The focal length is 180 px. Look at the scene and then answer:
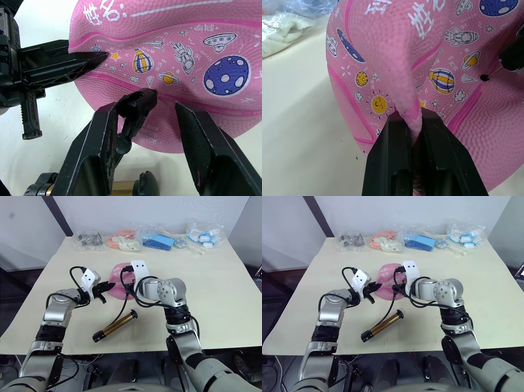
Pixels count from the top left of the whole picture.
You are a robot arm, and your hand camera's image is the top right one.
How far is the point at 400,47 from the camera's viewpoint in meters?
0.07

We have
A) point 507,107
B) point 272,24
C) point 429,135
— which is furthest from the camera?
point 272,24

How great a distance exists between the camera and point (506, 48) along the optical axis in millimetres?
116

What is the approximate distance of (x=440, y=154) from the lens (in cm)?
6.2

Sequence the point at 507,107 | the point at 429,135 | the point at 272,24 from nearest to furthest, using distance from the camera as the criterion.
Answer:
the point at 429,135, the point at 507,107, the point at 272,24

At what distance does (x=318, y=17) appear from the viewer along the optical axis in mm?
405

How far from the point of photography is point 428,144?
0.212 ft

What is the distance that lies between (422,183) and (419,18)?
6.9cm

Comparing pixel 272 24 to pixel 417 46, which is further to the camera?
pixel 272 24

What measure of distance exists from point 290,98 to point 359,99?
0.684 feet

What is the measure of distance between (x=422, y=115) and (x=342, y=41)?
0.239ft

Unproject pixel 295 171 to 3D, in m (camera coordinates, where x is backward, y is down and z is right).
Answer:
(-0.212, 0.087, -0.116)

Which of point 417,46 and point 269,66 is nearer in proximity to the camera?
point 417,46

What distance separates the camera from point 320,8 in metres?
0.43

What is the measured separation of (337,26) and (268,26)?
0.33 metres

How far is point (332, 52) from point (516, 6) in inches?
5.19

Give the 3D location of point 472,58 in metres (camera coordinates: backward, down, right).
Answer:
(-0.137, -0.030, 0.060)

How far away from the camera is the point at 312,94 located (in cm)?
27.9

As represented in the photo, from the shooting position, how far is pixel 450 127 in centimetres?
11.3

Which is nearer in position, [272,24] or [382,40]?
[382,40]

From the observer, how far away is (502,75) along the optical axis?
12.8 centimetres

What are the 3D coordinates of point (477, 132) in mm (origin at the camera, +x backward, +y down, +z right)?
(-105, 20, 49)

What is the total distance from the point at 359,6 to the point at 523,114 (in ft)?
0.37
